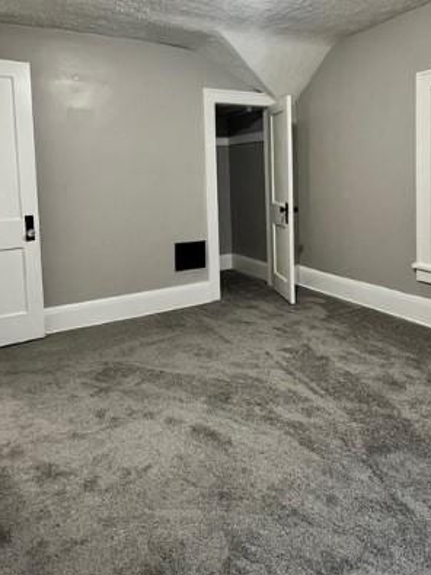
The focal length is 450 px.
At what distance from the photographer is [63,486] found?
202cm

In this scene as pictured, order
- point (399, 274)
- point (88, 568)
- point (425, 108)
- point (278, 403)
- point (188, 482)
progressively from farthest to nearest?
point (399, 274)
point (425, 108)
point (278, 403)
point (188, 482)
point (88, 568)

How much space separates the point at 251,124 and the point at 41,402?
3.96 meters

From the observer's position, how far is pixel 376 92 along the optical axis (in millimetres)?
3536

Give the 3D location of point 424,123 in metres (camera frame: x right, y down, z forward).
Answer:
(1.60, -1.27, 3.19)

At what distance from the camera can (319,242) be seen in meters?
4.50

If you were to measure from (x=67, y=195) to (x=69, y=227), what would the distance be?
27cm

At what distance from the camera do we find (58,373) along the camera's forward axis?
3058mm

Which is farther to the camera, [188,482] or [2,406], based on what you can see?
[2,406]

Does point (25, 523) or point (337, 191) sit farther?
point (337, 191)

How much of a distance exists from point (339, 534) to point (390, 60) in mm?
3305

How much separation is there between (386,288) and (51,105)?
3.19 m

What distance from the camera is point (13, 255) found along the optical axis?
3.42m

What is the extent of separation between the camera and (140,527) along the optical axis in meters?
1.79

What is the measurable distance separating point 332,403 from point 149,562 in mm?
1270

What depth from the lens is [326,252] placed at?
174 inches

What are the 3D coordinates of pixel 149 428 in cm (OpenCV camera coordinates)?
(-32, 67, 240)

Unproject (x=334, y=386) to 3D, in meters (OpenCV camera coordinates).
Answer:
(0.70, 0.54, 2.74)

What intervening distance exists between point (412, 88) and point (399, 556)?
3.07 meters

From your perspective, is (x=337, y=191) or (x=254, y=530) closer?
(x=254, y=530)

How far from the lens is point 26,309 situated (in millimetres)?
3559

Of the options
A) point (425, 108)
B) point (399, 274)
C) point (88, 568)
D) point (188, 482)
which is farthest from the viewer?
point (399, 274)

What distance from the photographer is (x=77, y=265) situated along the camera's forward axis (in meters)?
3.84
